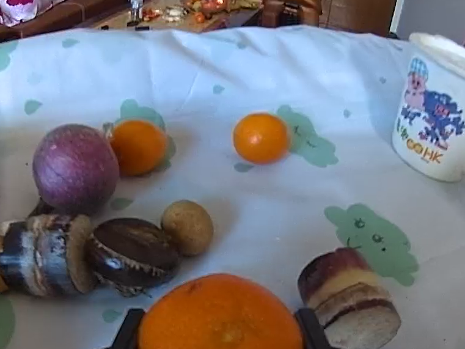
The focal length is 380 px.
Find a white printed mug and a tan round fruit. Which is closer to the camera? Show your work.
White printed mug: at (445, 118), depth ≈ 23.0 cm
Tan round fruit: at (187, 228), depth ≈ 18.1 cm
Comparison: 18.1 < 23.0
Closer: tan round fruit
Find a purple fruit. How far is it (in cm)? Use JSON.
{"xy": [74, 167], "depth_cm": 17.7}
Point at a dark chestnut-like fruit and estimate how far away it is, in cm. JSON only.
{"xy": [135, 256], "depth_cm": 15.3}
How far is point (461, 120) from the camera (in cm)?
22.2
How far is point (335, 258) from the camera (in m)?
0.15
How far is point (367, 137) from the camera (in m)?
0.30
